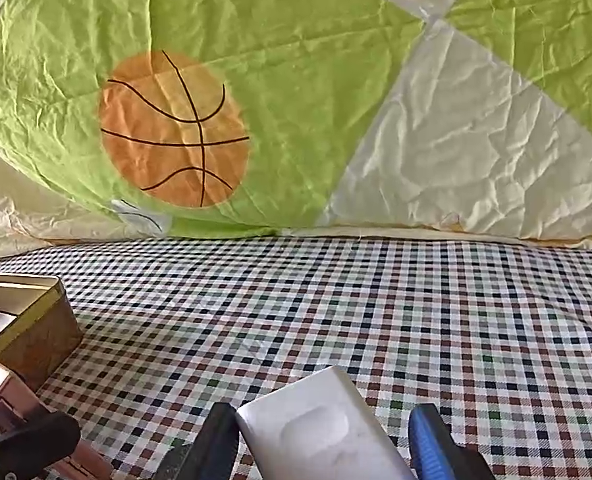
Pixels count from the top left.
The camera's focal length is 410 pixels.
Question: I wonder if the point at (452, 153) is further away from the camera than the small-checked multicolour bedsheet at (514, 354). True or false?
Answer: True

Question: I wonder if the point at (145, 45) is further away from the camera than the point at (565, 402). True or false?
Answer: True

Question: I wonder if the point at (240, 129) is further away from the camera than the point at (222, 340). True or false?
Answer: True

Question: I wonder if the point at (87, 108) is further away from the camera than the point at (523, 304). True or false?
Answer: True

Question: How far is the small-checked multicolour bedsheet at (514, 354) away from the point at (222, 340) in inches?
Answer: Roughly 7.7 inches in a straight line.

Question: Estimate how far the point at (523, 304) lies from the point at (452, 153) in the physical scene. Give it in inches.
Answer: My estimate is 5.7 inches.

